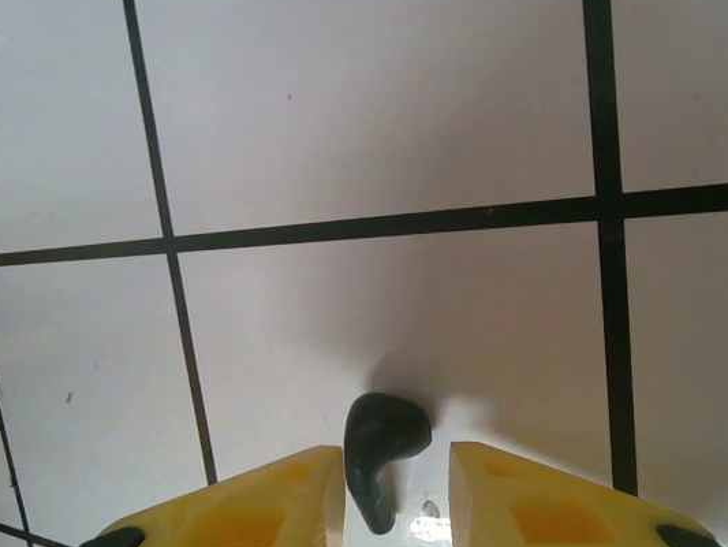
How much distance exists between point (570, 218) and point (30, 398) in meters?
0.177

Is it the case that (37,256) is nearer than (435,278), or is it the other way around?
(435,278)

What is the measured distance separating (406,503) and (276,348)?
44 millimetres

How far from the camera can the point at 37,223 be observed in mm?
159

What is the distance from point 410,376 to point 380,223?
31 mm

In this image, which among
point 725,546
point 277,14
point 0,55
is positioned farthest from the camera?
point 0,55

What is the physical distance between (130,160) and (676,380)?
0.127 m

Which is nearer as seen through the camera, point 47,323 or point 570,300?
point 570,300

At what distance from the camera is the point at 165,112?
12.6cm

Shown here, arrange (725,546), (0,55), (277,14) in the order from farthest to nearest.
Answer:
(0,55) > (277,14) > (725,546)

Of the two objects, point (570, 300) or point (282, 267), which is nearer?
point (570, 300)

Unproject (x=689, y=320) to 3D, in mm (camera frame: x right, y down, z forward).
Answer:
(50, 7, 81)

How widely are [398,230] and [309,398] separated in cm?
4.4

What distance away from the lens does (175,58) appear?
122 mm

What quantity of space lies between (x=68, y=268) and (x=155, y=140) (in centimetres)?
5.3

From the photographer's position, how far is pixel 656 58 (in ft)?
0.252

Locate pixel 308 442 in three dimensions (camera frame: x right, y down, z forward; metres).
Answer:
(-0.013, 0.038, 0.123)

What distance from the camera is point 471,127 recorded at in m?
0.092

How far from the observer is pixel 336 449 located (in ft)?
0.286

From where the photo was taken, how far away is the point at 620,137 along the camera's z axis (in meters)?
0.081

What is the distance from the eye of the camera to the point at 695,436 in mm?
83

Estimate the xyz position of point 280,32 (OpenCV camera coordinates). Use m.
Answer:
(-0.016, -0.048, 0.107)

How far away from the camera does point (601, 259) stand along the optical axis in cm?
8.6
